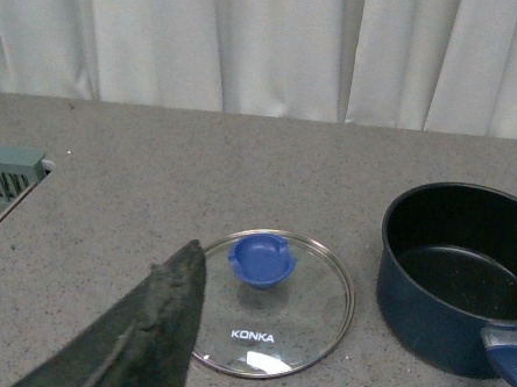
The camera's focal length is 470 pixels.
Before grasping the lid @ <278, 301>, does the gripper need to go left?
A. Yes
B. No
A
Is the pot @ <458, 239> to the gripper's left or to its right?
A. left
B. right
B
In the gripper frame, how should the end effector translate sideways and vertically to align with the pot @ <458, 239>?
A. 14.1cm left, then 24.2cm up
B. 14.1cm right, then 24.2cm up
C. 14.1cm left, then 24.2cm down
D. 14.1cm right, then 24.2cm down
D
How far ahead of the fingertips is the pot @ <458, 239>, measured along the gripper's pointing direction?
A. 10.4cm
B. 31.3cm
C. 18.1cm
B
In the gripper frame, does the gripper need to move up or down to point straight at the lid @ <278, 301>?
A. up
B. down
B
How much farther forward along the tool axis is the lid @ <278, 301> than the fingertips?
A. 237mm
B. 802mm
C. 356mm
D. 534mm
A
